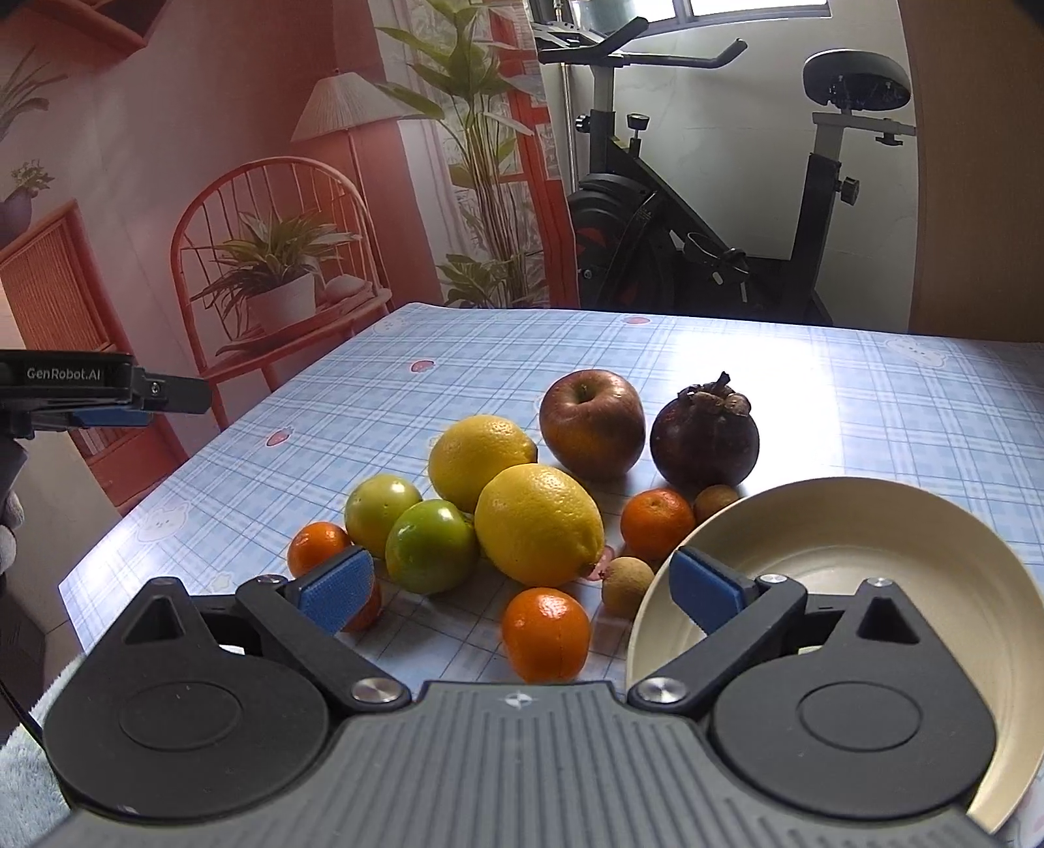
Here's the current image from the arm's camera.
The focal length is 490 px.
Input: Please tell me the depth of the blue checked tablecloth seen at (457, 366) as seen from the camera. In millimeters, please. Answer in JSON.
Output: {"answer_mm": 467}
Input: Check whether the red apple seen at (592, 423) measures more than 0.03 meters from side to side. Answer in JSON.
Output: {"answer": true}
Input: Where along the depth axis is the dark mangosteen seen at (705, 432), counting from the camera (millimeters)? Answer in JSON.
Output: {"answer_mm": 229}
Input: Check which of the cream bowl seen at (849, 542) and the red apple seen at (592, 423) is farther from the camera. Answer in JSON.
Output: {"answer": "red apple"}
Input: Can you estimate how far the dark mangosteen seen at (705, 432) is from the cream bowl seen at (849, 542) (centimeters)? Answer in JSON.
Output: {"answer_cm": 9.5}
